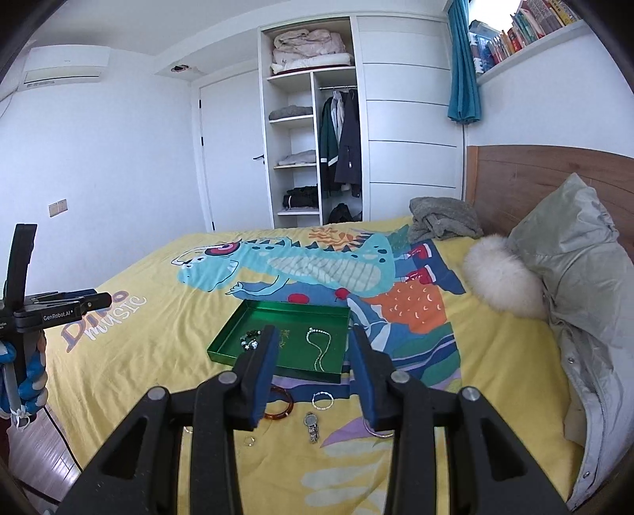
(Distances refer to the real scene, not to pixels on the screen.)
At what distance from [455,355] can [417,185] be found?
55.97 inches

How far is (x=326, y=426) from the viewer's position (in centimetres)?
35.4

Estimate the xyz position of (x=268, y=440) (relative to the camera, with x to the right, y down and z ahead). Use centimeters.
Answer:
(-7.6, 29.3, 33.0)

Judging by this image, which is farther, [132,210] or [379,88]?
[132,210]

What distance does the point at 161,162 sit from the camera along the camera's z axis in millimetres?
1918

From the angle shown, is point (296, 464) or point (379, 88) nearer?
point (296, 464)

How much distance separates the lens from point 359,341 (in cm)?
10.1

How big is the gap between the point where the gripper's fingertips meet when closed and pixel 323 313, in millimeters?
517

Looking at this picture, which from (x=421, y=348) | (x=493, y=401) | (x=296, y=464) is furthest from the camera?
(x=421, y=348)

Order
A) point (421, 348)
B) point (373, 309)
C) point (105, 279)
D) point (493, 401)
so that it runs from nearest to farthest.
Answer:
point (493, 401) → point (421, 348) → point (373, 309) → point (105, 279)

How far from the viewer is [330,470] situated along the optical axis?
10.66 inches

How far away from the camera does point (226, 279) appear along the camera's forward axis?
0.865 meters

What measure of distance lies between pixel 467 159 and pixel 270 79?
153.0 centimetres

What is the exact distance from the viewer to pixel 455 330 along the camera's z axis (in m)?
0.433

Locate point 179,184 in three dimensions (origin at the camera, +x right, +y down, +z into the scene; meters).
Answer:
(-1.443, -0.886, 2.225)

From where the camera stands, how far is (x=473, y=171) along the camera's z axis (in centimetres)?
112.1

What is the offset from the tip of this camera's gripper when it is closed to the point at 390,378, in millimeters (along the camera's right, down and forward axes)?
(26, 3, -53)

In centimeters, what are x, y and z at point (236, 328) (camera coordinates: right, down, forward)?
(-20.6, 16.3, 61.0)

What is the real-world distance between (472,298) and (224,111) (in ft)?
8.875

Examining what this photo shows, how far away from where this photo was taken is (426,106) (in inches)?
49.32

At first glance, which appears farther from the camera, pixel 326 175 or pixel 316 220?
pixel 316 220

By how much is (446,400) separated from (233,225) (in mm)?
2809

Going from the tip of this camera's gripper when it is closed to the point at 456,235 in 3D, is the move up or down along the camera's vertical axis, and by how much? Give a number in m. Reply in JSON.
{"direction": "up", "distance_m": 0.155}

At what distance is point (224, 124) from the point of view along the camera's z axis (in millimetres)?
2158

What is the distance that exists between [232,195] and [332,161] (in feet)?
4.320

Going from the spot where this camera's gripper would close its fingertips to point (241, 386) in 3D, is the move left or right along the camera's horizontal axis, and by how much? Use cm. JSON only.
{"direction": "left", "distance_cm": 2.6}

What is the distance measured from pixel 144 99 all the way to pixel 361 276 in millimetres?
2499
